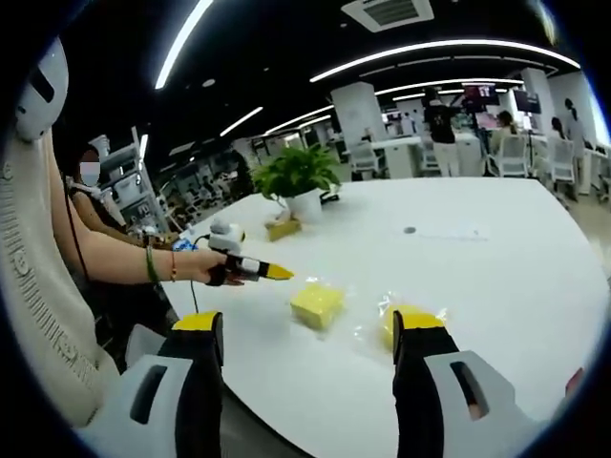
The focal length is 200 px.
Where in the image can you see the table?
[497, 276]

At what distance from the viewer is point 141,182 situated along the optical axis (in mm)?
1684

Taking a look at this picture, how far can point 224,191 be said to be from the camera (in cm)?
478.5

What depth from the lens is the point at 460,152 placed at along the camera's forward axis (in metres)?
2.100

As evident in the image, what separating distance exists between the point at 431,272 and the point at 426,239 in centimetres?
14.0

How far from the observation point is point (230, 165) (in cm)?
502.8

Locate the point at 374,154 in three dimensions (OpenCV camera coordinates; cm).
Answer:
(112.9, -119.9, 309.6)

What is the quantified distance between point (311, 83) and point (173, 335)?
5.160 metres

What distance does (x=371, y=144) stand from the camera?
311.7cm

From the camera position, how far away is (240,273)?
382 mm

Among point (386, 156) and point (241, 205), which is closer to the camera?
point (241, 205)

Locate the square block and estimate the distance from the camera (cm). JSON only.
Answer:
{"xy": [317, 303], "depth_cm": 36.5}

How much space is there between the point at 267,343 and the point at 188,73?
3.550 metres

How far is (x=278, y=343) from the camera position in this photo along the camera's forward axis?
343 millimetres

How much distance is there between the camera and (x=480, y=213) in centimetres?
48.8

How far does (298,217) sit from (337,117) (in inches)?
196.54

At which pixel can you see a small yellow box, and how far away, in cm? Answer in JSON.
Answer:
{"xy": [282, 229], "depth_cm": 78.0}

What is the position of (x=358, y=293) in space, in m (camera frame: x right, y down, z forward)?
(0.110, 0.145, 0.407)

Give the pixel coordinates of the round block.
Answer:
[389, 324]

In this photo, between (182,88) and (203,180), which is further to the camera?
(203,180)

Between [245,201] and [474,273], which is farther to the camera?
[245,201]
